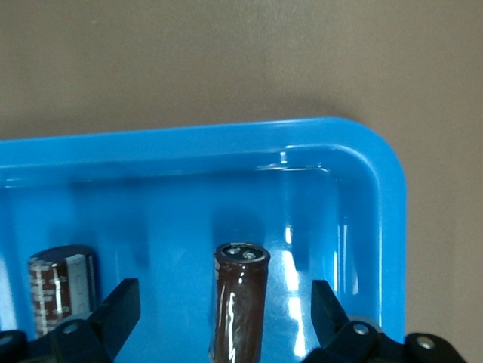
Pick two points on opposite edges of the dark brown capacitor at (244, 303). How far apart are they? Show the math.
Actual size: about 2.3 cm
Edge pixels: (216, 302), (263, 304)
Size in the image = sqrt((263 - 216)^2 + (304 - 302)^2) = 47 px
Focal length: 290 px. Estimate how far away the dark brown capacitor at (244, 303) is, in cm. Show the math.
Distance from the camera = focal length * actual size / size in the image = 290 * 2.3 / 47 = 14.2 cm
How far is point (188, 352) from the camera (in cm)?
18.1
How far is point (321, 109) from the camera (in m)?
0.160
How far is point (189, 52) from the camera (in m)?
0.158
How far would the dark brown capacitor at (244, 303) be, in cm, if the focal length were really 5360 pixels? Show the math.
Distance from the camera = focal length * actual size / size in the image = 5360 * 2.3 / 47 = 262.3 cm
